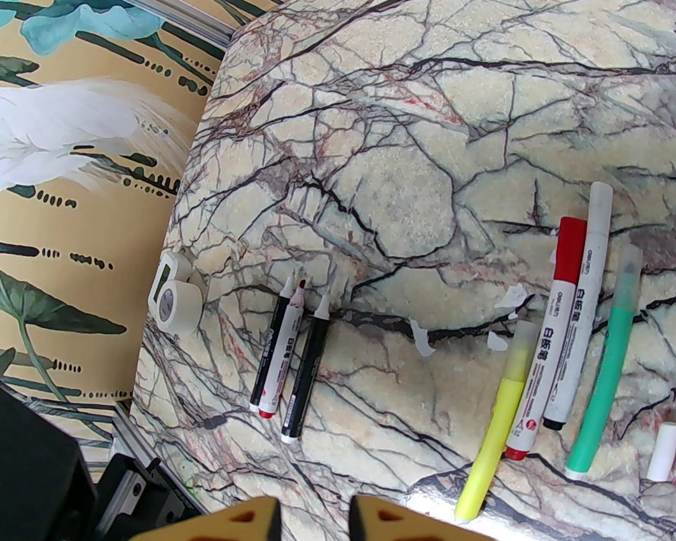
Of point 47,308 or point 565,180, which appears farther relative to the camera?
point 47,308

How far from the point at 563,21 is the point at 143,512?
40.5cm

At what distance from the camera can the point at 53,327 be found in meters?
0.58

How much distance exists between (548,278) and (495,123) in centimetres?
12.1

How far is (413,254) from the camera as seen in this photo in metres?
0.31

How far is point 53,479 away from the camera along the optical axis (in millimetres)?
63

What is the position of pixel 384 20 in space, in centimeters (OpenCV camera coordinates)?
(5.2, -26.5, 39.4)

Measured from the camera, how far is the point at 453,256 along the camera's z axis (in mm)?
290

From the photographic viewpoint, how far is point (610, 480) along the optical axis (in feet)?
0.58

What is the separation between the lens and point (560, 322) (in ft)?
0.70

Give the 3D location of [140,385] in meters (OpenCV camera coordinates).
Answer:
(-0.307, 0.181, 0.602)

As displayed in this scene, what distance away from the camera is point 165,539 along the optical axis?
60 mm

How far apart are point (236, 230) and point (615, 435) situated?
17.03 inches

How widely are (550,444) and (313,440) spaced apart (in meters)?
0.20

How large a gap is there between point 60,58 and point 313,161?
1.676 ft

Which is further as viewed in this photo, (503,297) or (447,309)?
(447,309)

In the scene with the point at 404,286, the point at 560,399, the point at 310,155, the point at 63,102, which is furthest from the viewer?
the point at 63,102

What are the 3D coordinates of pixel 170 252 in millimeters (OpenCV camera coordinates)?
(-235, -25, 570)

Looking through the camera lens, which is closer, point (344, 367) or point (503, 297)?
point (503, 297)

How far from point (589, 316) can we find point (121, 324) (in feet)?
2.29

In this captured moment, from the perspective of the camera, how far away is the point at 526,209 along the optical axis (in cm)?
25.7

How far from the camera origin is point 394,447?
0.937 feet

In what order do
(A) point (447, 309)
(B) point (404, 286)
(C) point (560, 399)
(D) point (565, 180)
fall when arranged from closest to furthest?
(C) point (560, 399)
(D) point (565, 180)
(A) point (447, 309)
(B) point (404, 286)
